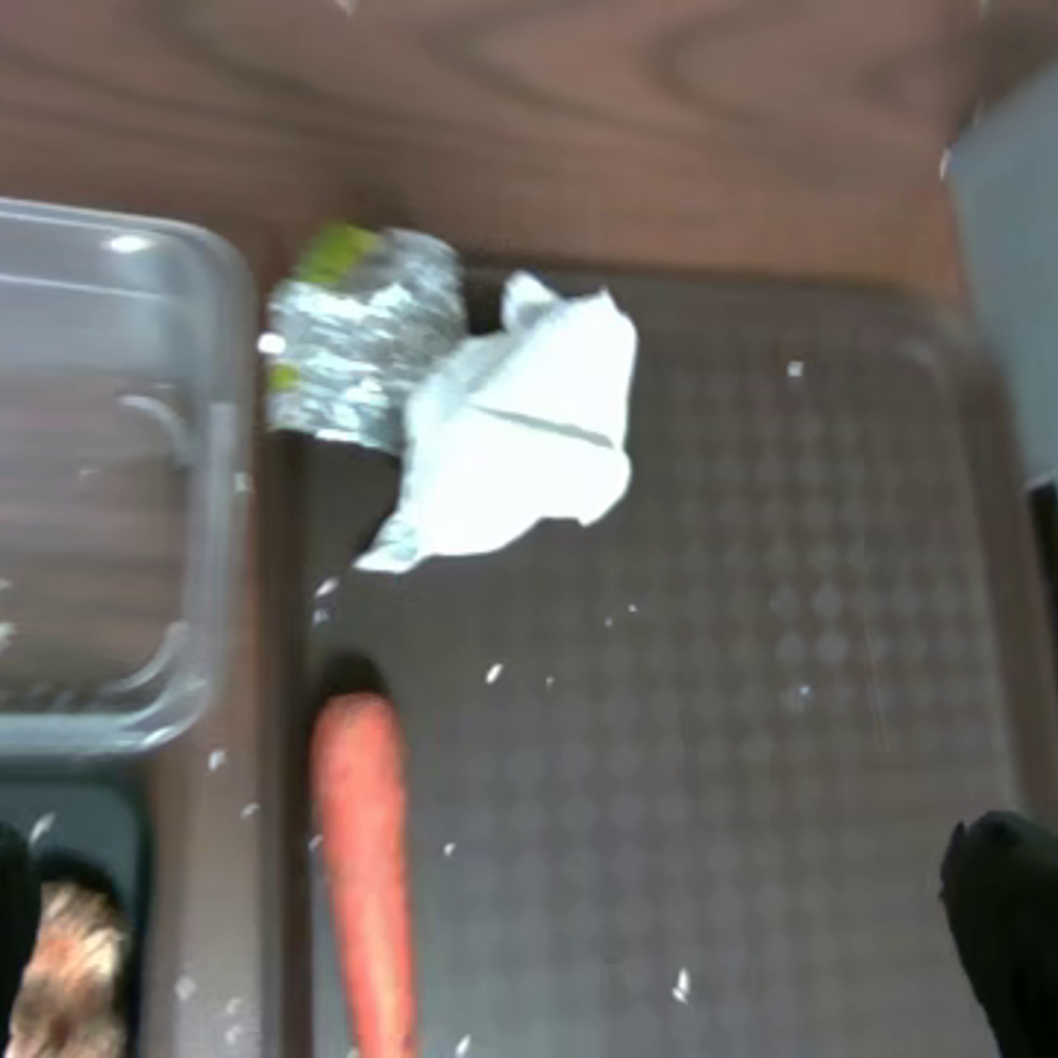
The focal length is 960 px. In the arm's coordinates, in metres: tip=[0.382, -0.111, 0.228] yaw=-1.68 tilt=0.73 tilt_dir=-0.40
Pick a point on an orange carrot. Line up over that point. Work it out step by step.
Orange carrot: at (360, 794)
Going straight down, the gripper lands at: (320, 793)
Gap right in the picture: about 0.012 m
Gap up in the picture: about -0.001 m
Picture right, in the arm's axes = (cos(yaw), sin(yaw)) = (cos(-1.68), sin(-1.68)) = (-0.109, -0.994)
Picture up, in the arm's axes = (-sin(yaw), cos(yaw)) = (0.994, -0.109)
Move = gap right * picture right + gap up * picture up = 0.012 * (-0.109, -0.994) + (-0.001) * (0.994, -0.109) = (-0.002, -0.012) m
Goal = tip + move = (0.382, -0.111) + (-0.002, -0.012) = (0.380, -0.123) m
Distance to move = sqrt((-0.002)^2 + (-0.012)^2) = 0.012 m
Lined up already (within 0.02 m)? 0.012 < 0.02, so yes
